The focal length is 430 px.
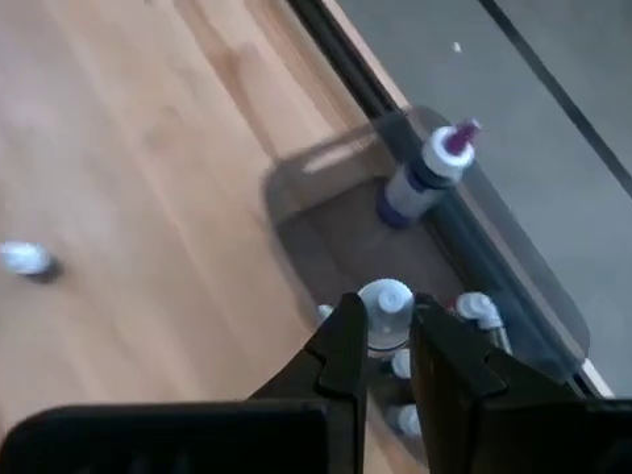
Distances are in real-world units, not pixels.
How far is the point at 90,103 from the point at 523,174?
1.410m

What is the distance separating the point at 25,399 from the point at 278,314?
0.157m

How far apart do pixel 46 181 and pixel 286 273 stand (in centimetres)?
17.7

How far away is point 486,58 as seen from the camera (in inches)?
61.11

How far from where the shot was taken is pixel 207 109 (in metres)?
0.344

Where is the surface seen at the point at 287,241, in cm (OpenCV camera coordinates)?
(-2.0, 0.4, 32.0)

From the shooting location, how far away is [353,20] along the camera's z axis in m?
1.498

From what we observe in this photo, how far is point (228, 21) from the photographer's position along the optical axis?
375 millimetres

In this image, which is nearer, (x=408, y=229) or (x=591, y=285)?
(x=408, y=229)

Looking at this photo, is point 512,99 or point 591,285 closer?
point 591,285

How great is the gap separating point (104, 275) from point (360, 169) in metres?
0.203

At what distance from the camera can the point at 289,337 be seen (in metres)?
0.297

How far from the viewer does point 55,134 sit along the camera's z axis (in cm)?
31.8

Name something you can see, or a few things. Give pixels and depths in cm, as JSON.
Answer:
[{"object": "small white-capped bottle", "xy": [383, 306], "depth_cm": 9.6}, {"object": "grey tray", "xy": [342, 210], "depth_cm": 33.6}]

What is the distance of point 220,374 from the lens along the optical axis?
283 mm

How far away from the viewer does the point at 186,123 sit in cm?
33.8

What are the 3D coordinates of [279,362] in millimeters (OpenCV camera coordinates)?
(-24, 86, 291)

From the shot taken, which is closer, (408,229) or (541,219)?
(408,229)
